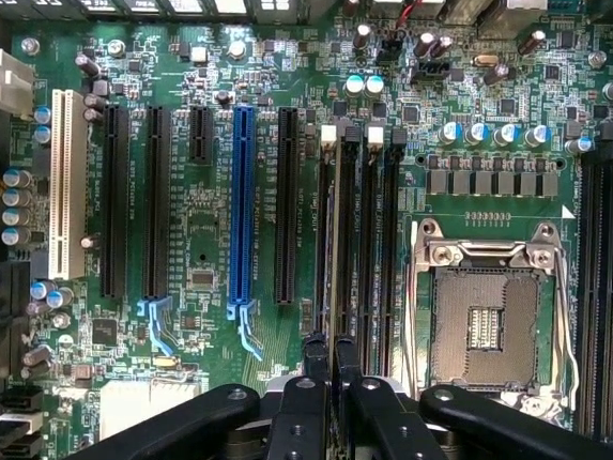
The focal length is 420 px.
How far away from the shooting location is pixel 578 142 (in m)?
0.196

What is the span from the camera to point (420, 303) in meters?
0.202

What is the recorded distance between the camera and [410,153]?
0.666ft

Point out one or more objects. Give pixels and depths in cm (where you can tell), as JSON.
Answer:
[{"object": "white latch", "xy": [327, 134], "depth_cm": 18.4}, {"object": "CPU socket", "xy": [485, 319], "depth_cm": 20.2}, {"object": "ram", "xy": [334, 292]}]

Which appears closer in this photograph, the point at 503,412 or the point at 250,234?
the point at 503,412

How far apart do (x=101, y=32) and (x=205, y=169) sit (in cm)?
8.4

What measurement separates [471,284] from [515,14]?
0.119 meters

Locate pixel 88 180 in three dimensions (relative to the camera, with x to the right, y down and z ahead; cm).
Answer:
(-10.6, -2.4, 20.0)

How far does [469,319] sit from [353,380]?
0.344 feet

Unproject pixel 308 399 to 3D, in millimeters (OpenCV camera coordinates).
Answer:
(0, 41, 102)

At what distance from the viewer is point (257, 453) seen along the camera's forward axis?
99 millimetres

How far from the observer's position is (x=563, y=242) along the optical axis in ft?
0.668

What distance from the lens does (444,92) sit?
0.666 ft

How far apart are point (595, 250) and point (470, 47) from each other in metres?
0.112

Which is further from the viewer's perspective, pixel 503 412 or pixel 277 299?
pixel 277 299

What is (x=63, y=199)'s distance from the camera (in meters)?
0.186

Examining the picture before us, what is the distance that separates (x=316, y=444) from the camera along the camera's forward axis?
0.265 feet
